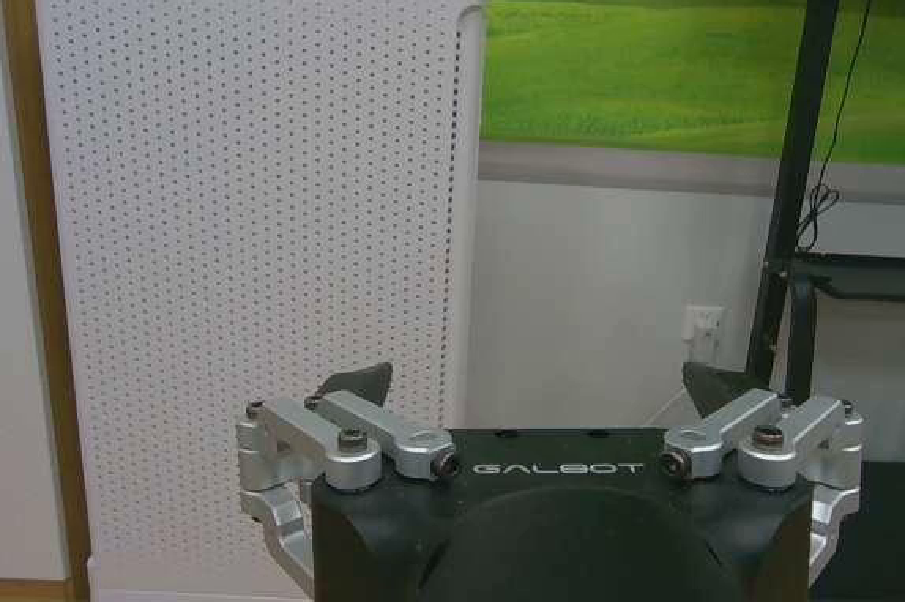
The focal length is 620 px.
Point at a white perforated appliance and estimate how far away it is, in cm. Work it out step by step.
Position in the image: (264, 90)
Edges: (62, 257), (469, 257)
Size in the image = 469 - 62 = 407 px
Real size ≈ 54.8 cm
Depth = focal length · real size / size in the image = 620 · 54.8 / 407 = 83.5 cm
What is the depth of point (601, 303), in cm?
140.5
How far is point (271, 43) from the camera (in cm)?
76.2
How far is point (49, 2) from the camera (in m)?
0.751
